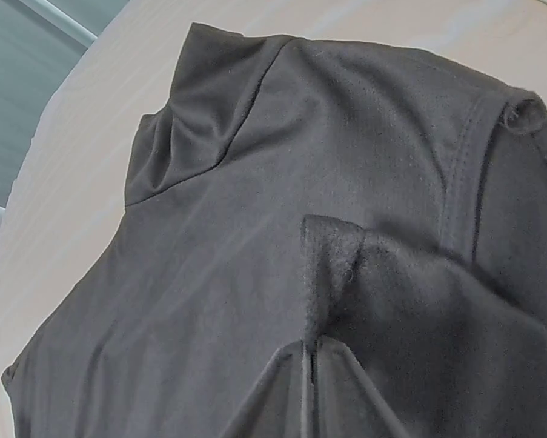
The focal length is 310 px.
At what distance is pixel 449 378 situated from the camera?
86mm

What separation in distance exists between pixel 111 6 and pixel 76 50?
28.8 centimetres

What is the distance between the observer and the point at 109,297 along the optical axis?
0.729 feet

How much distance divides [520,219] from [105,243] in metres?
0.302

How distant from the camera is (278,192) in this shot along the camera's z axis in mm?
152

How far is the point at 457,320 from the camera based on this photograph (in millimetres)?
90

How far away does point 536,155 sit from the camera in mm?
87

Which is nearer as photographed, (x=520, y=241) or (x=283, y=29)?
(x=520, y=241)

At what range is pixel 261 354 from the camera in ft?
0.434

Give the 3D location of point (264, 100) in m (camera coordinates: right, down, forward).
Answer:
(-0.006, -0.067, 0.171)

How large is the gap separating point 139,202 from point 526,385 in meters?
0.242

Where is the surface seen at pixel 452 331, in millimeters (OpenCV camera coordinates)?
(57, 38, 90)

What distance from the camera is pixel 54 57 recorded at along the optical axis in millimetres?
1231

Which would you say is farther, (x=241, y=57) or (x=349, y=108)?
(x=241, y=57)

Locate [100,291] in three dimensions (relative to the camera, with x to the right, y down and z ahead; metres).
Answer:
(-0.138, 0.059, 0.236)

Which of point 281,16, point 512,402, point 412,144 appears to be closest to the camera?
point 512,402

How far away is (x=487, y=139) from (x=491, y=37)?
68 millimetres

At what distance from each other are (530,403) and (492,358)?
0.019 metres

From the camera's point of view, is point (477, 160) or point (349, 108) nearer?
point (477, 160)

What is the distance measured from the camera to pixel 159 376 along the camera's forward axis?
16.8 centimetres

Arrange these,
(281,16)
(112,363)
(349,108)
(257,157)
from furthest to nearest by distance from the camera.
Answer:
(281,16)
(112,363)
(257,157)
(349,108)

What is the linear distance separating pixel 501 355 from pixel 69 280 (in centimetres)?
36.7

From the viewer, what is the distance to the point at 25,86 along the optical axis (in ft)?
4.278
